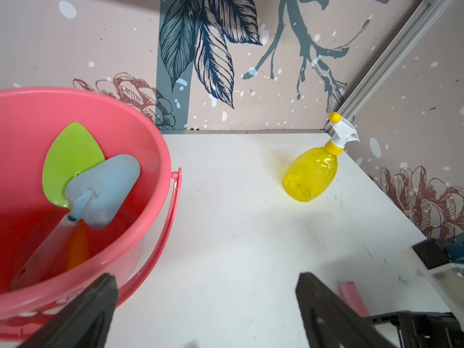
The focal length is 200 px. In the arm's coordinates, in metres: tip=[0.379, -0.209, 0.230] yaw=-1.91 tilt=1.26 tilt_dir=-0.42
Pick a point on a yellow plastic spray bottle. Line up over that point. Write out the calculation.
Yellow plastic spray bottle: pixel (310, 173)
Where the gripper would land: (164, 339)
Offset right in the picture ≈ 0.257 m
Offset up in the picture ≈ 0.250 m
Picture right, in the arm's axes = (cos(yaw), sin(yaw)) = (cos(-1.91), sin(-1.91)) = (-0.333, -0.943)
Picture up, in the arm's axes = (-sin(yaw), cos(yaw)) = (0.943, -0.333)
Move = offset right × picture right + offset up × picture up = 0.257 × (-0.333, -0.943) + 0.250 × (0.943, -0.333) = (0.150, -0.326) m
Target = tip + move = (0.379, -0.209) + (0.150, -0.326) = (0.529, -0.535) m
Length of the move = √(0.150² + (-0.326)²) = 0.359 m
Lined up before moving (within 0.02 m)? 0.359 ≥ 0.02, so no
